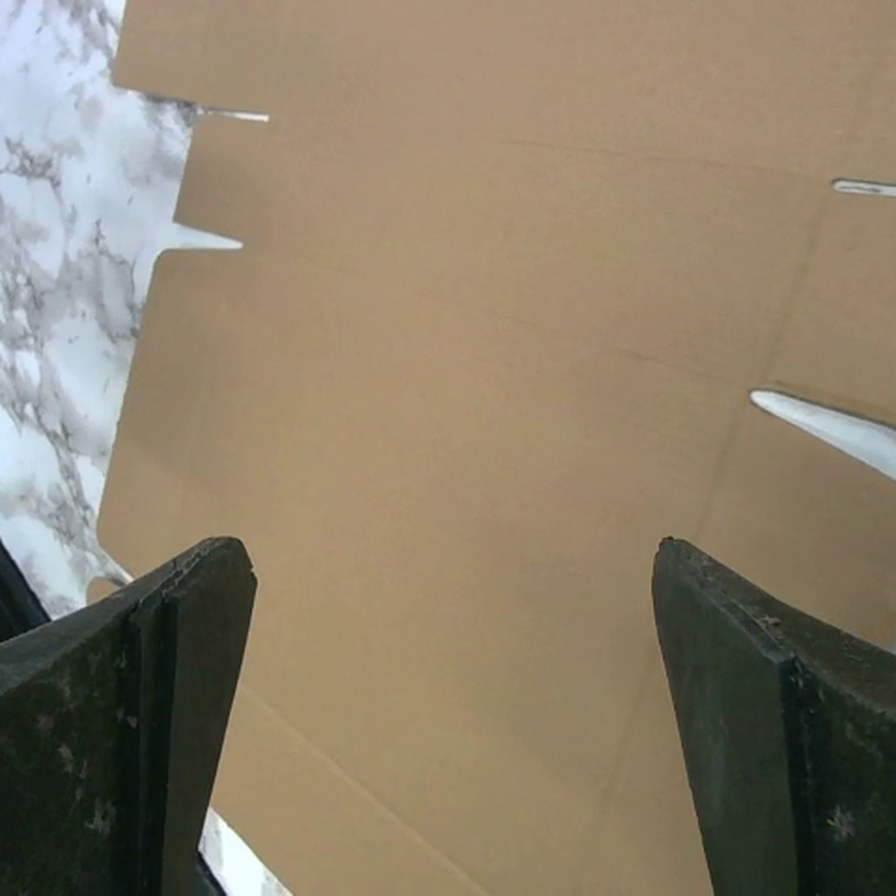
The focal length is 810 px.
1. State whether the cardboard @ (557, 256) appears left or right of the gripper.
Right
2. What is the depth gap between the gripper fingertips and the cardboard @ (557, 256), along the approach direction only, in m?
0.139 metres
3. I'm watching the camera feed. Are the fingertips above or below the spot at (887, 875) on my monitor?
Above
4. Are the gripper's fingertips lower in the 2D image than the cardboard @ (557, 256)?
Yes
